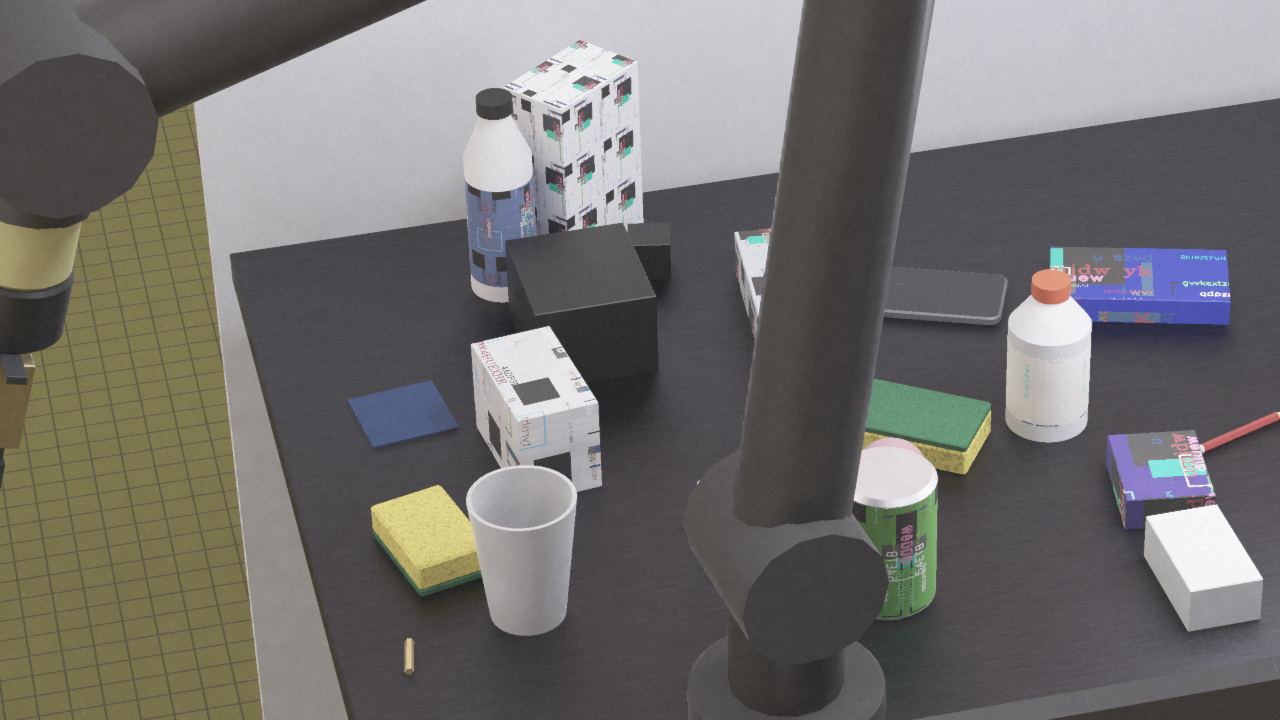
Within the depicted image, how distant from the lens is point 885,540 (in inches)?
107.05

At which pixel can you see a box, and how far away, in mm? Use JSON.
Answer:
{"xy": [1203, 568], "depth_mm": 2744}

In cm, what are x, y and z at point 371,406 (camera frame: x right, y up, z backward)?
(-21.5, -3.7, -301.1)

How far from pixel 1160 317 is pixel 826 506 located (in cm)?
63.6

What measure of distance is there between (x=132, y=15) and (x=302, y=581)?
1391 millimetres

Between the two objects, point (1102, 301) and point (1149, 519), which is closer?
point (1149, 519)

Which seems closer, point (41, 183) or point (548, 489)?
point (41, 183)

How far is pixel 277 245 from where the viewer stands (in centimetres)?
329.3

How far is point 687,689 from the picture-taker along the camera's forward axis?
266.0 centimetres

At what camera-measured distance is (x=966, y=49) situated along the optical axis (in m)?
3.345

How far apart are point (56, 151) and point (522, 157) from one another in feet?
3.117

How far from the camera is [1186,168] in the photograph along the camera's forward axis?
3278mm

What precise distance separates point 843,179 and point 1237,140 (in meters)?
1.004

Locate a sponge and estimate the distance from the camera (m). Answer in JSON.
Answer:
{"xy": [929, 423], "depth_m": 2.923}

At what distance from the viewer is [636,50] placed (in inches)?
128.66

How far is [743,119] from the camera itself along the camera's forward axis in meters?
3.332

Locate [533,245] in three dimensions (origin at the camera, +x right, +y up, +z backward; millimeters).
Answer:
(-87, 93, -3069)

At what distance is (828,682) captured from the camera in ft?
8.601

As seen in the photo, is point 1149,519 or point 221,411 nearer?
point 1149,519
